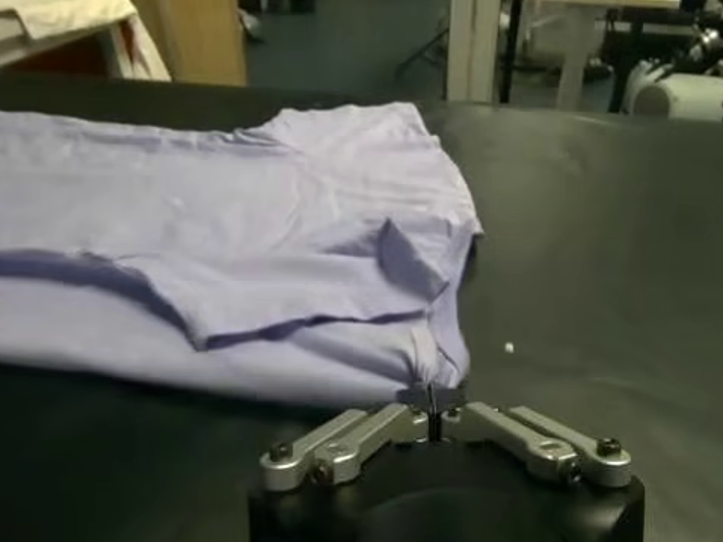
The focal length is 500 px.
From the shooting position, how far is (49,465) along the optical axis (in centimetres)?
23.4

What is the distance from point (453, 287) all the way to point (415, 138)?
0.24m

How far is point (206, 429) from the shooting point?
24.6 cm

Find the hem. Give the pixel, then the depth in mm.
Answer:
(444,366), 260 mm

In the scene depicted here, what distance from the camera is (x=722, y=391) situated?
248 mm

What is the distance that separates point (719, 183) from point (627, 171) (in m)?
0.08

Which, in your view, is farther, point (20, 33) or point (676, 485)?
point (20, 33)

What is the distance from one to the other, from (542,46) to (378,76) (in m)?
1.14

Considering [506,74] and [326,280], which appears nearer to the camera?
[326,280]

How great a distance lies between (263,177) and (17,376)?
0.23 m

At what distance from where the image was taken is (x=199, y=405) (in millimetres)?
256

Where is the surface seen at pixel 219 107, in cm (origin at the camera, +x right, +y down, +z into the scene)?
(-15.9, -18.4, 57.9)

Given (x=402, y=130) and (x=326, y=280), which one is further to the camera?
(x=402, y=130)

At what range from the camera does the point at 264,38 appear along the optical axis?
392.7 cm

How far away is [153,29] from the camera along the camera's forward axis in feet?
6.95

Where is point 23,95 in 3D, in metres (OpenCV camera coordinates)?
(-0.394, -0.205, 0.616)

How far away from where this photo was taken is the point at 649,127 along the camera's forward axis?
51.7 cm

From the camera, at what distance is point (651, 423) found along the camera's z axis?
23.6 cm
